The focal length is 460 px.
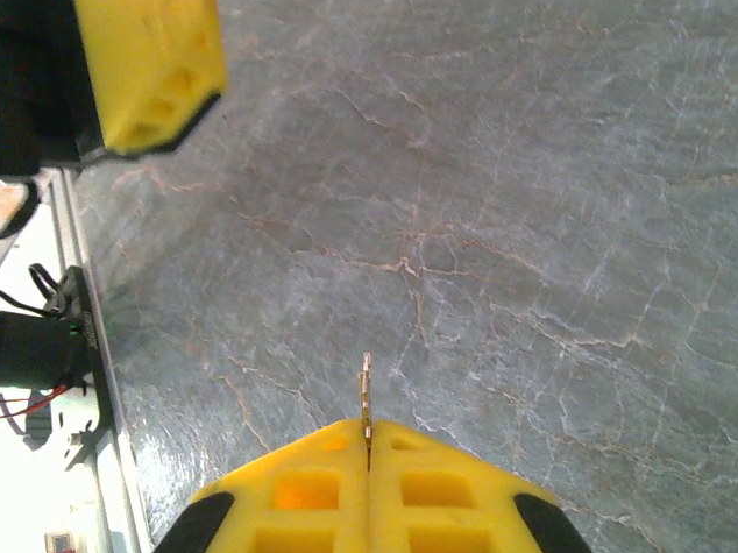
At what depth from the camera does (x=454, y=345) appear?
0.200 m

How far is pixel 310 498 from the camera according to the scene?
0.074 metres

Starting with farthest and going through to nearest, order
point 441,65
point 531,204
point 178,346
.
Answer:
point 178,346 → point 441,65 → point 531,204

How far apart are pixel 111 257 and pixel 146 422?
0.185 m

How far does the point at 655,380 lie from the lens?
0.152 m

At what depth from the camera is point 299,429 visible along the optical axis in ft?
0.784

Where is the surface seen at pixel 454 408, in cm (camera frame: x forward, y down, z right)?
(19.2, 5.6, 3.6)

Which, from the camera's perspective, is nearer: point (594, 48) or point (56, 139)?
point (56, 139)

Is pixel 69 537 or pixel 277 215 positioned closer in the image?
pixel 277 215

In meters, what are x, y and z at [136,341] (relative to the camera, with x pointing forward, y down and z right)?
(0.363, 0.052, -0.185)

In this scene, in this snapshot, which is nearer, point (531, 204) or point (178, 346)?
point (531, 204)

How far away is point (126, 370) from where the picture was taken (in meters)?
0.360

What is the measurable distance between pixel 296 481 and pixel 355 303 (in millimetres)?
169

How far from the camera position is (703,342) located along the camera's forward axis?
0.483 ft

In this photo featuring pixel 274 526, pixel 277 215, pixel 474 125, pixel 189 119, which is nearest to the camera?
pixel 274 526

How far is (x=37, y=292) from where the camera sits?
52.4 cm

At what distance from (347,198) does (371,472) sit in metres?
0.208

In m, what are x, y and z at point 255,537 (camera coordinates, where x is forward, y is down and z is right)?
(0.058, 0.033, -0.015)

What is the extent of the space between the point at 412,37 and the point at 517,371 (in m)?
0.202

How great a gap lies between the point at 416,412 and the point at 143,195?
1.161 feet

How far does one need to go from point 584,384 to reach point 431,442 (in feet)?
0.358

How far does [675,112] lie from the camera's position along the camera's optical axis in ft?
0.560

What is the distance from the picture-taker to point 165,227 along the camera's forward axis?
1.262ft
